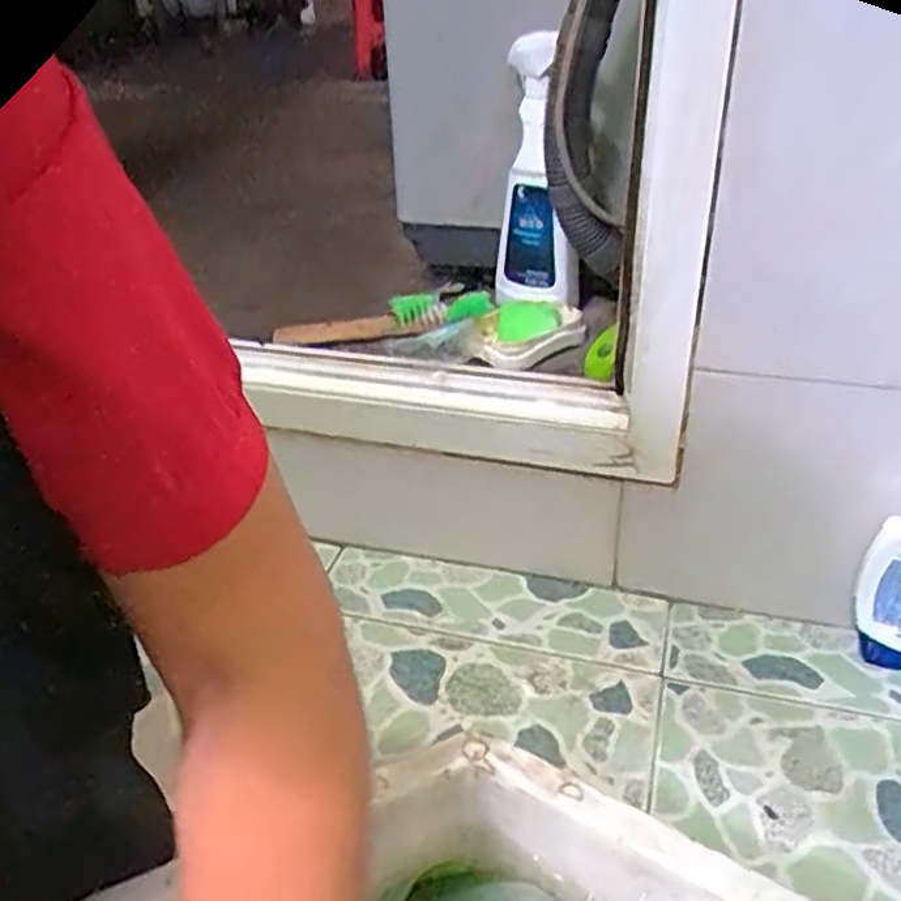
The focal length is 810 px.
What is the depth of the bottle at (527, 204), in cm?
77.4
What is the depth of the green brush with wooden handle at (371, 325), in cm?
80.5
